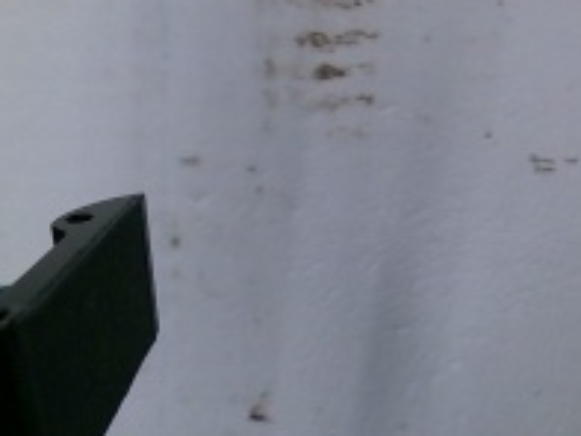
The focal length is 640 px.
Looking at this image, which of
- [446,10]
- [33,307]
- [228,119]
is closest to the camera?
[33,307]

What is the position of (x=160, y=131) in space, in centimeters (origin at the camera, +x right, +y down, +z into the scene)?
(-4.7, -3.2, 24.1)

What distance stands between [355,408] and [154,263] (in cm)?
9.5

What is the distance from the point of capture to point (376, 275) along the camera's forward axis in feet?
0.77

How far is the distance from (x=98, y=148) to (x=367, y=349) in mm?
126

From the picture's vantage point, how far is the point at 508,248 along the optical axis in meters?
0.22

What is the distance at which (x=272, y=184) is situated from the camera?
0.23 meters

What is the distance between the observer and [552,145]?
0.21 m

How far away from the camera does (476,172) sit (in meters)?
0.22

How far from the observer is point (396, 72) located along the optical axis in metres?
0.22

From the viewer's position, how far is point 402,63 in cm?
21.8

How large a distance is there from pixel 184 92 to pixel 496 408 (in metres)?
0.16

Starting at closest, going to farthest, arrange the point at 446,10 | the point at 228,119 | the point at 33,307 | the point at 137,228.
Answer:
the point at 33,307
the point at 137,228
the point at 446,10
the point at 228,119

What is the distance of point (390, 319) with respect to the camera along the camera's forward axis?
0.23m

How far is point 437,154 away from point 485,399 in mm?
93

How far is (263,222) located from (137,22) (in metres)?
0.09

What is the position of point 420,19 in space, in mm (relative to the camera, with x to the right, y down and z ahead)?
(44, -68, 215)

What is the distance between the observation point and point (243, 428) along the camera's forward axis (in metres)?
0.26

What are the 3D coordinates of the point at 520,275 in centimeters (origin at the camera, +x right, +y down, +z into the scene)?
(8.2, 2.1, 22.2)

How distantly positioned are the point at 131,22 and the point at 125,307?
6.48 inches

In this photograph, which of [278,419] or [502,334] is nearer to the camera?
[502,334]

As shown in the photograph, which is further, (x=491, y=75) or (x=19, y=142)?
(x=19, y=142)

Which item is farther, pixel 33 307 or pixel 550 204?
pixel 550 204
